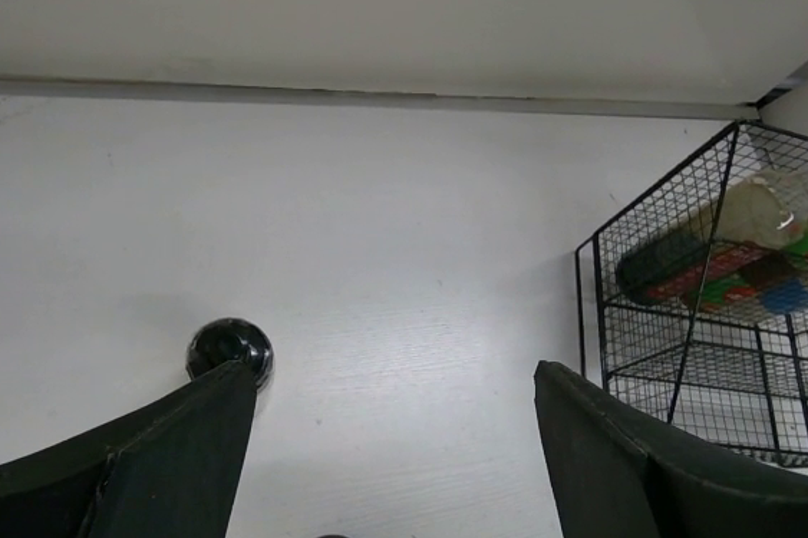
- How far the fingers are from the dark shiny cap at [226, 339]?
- 0.247m
